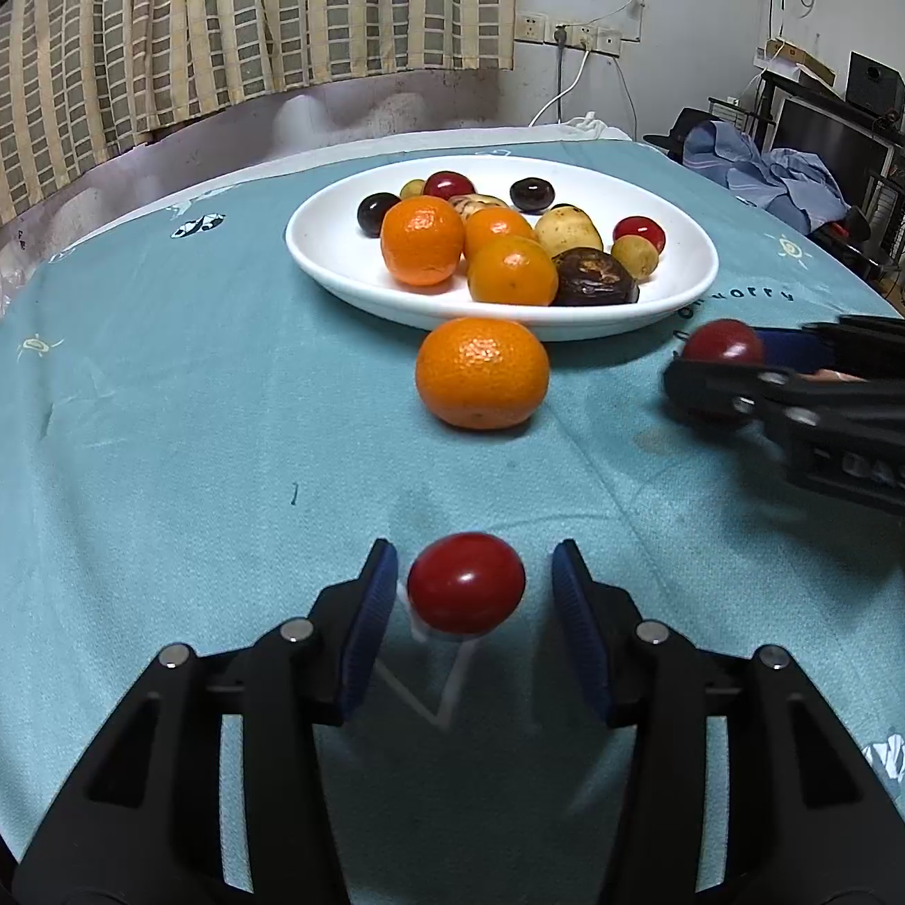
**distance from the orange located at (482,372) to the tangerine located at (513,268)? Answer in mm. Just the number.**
57

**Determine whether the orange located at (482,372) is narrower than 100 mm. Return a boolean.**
true

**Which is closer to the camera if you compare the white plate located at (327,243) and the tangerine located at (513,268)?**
tangerine

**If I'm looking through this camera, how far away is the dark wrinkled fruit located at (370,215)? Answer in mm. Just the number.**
236

